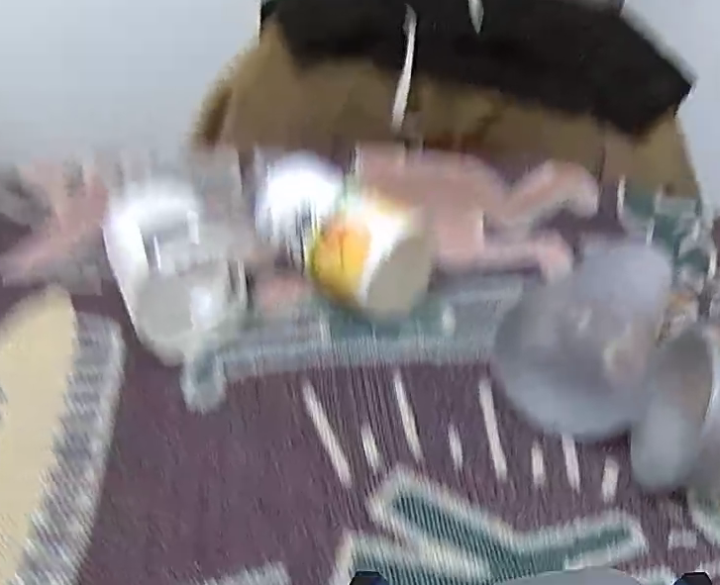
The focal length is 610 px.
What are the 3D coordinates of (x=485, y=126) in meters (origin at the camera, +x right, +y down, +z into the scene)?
(0.134, -0.195, 0.679)

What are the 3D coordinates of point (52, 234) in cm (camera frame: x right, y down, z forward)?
(-23.4, -5.4, 41.9)

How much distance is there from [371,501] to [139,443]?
4.84 inches

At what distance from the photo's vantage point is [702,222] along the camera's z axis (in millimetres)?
501

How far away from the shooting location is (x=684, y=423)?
0.824 feet

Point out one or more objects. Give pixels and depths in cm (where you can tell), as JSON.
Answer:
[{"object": "small bottle", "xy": [364, 248], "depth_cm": 34.3}, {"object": "glass", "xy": [166, 273]}]

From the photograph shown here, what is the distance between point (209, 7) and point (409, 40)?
1.097 meters

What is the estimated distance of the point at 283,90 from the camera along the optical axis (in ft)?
2.080

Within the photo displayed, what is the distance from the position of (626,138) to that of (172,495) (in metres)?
0.560

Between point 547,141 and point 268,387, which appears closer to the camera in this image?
point 268,387

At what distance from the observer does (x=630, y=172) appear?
598 millimetres

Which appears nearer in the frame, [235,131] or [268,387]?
[268,387]

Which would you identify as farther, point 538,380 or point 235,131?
point 235,131

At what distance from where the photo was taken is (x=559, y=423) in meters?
0.311

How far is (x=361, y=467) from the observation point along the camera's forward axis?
28.7 cm

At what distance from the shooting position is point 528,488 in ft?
0.922

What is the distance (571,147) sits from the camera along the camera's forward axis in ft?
2.044

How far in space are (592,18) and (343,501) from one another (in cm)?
60.8
